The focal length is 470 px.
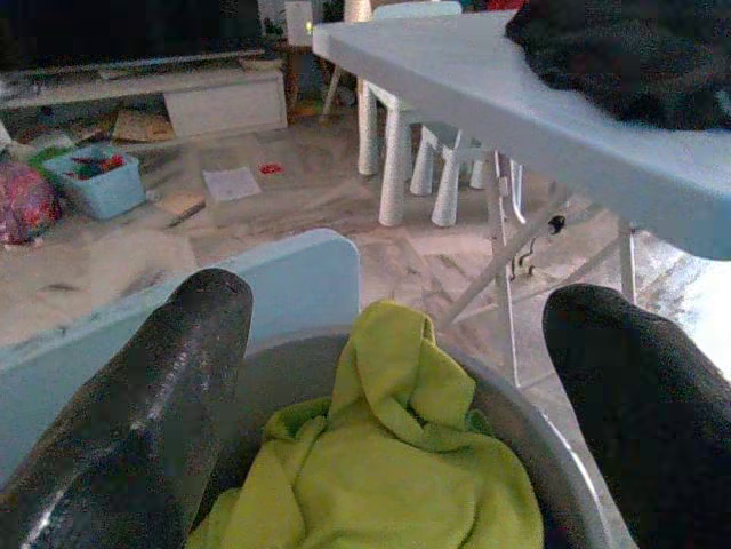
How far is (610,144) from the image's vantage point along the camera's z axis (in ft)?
1.086

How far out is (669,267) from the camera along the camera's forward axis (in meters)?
1.426

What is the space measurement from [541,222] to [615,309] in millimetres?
661

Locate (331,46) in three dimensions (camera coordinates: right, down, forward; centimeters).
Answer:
(-6.5, -36.2, 74.9)

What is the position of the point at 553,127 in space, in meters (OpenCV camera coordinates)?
(0.144, -0.114, 0.369)

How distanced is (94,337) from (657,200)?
383 mm

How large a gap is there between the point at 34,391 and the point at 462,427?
0.289 meters

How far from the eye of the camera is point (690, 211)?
0.286 metres

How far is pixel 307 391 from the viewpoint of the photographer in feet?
1.361

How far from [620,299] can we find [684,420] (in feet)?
0.106

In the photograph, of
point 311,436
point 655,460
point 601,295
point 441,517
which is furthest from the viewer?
point 311,436

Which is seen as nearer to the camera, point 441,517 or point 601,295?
point 601,295

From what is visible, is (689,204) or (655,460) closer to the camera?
(655,460)

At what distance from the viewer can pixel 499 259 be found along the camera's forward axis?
781mm

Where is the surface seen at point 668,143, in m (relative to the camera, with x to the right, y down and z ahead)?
(0.210, -0.091, 0.329)

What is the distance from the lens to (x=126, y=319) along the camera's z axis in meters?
0.320

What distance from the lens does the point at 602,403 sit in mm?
82

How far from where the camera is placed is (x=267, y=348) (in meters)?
0.388

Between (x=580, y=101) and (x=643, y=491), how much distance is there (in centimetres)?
42.0

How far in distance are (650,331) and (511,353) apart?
0.820 metres

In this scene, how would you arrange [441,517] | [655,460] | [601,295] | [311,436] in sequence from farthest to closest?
[311,436]
[441,517]
[601,295]
[655,460]

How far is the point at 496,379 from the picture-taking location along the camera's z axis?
36.1cm
